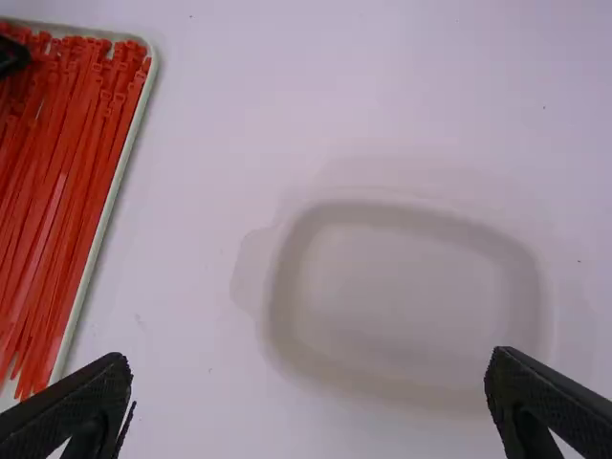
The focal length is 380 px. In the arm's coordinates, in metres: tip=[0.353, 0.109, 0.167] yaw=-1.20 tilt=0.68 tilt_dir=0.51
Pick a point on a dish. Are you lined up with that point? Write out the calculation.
Dish: pixel (402, 288)
Spot straight below the gripper: (340, 334)
Error right in the picture ≈ 0.048 m
Error up in the picture ≈ 0.034 m
Picture right, in the arm's axes = (cos(yaw), sin(yaw)) = (cos(-1.20), sin(-1.20)) = (0.362, -0.932)
Picture up, in the arm's axes = (-sin(yaw), cos(yaw)) = (0.932, 0.362)
Move = error right · picture right + error up · picture up = 0.048 · (0.362, -0.932) + 0.034 · (0.932, 0.362) = (0.049, -0.032) m
New position = tip + move = (0.353, 0.109) + (0.049, -0.032) = (0.402, 0.077) m
Length of the move = √(0.049² + (-0.032)²) = 0.059 m
Lined up (within 0.02 m)? 0.059 ≥ 0.02, so no
